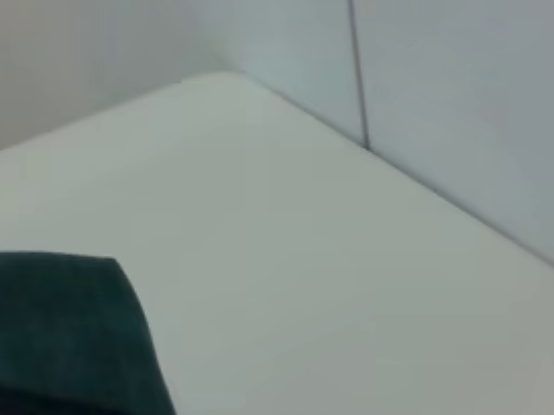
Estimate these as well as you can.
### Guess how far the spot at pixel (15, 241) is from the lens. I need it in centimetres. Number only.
60.6

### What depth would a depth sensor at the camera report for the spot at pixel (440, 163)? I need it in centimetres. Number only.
56.4

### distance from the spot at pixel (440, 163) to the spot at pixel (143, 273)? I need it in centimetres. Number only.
14.5

